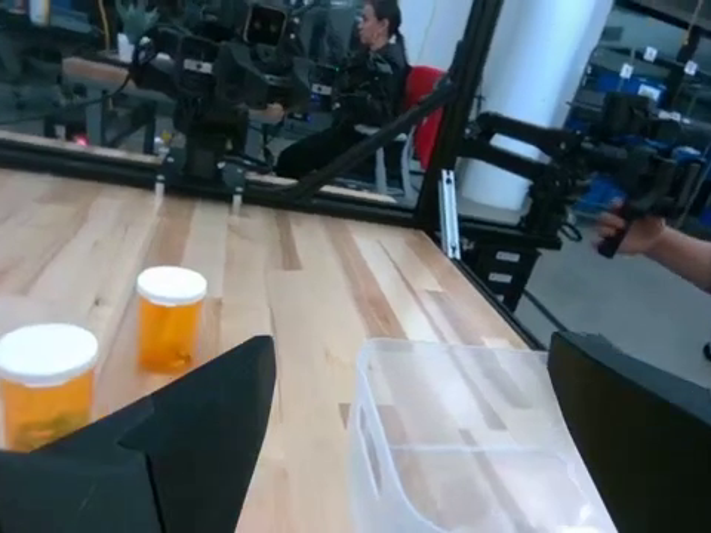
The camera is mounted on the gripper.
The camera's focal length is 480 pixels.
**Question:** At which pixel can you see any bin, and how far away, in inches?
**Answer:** <464, 436>, 14 inches

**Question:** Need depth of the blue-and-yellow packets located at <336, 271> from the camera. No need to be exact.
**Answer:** I can't find the blue-and-yellow packets in this picture.

